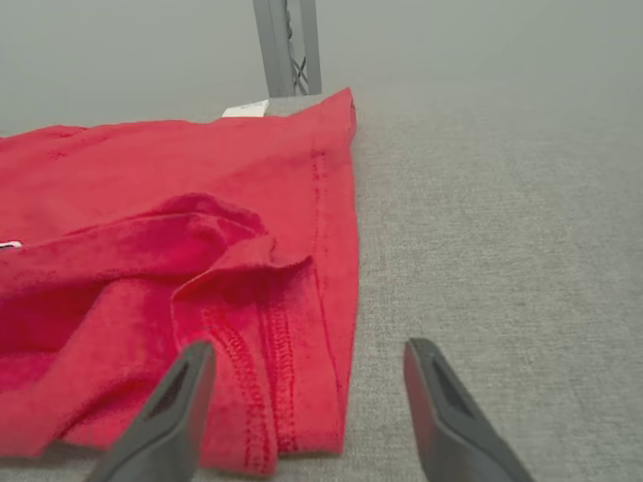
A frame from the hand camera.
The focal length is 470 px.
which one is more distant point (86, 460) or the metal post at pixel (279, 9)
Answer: Looks like the metal post at pixel (279, 9).
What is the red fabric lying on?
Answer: The red fabric is lying on a grey surface.
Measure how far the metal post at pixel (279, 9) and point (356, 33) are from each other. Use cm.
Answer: About 9.7 cm apart.
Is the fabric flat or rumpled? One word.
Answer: Rumpled
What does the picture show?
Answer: A red piece of fabric lies partly folded on a grey surface, with two dark gripper fingers in the foreground and a grey metal post behind.
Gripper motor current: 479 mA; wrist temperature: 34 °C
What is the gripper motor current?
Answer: 479 mA
